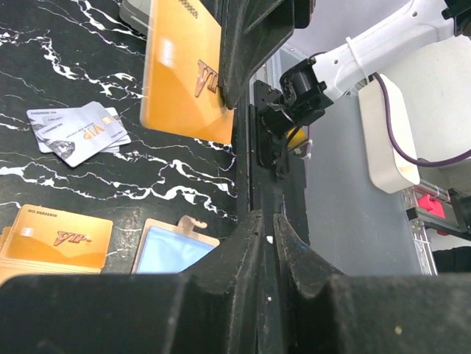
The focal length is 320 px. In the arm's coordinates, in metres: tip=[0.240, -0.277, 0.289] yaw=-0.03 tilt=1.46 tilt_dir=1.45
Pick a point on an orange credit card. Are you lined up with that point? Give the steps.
Orange credit card: at (185, 110)
Where the gripper would land if lowered straight down: (104, 302)
Gap right in the image ≈ -0.052 m (measured in the arm's xy plane; from this camera angle, the point appears right of the landing spot)
Gap up in the image ≈ 0.024 m
Image right, in the arm's axes = (cos(yaw), sin(yaw)) = (cos(-0.03), sin(-0.03)) = (1.000, -0.030)
Image up, in the arm's axes = (-sin(yaw), cos(yaw)) = (0.030, 1.000)
Move = gap right × image right + gap up × image up = -0.052 × (1.000, -0.030) + 0.024 × (0.030, 1.000) = (-0.051, 0.026) m
New position = tip + move = (0.240, -0.277) + (-0.051, 0.026) = (0.189, -0.251) m
Distance to move = √((-0.051)² + 0.026²) = 0.057 m
Lined up (within 0.02 m)? 0.057 ≥ 0.02, so no
